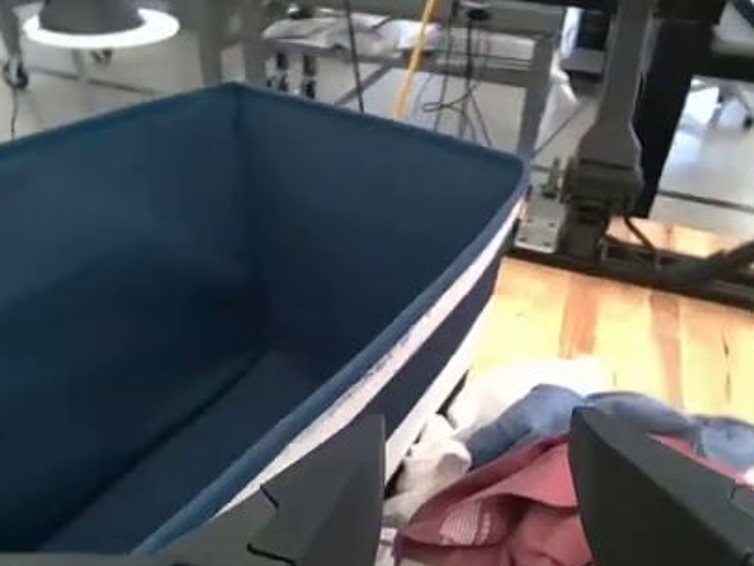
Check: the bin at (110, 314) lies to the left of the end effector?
yes
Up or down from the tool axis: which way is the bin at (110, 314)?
down
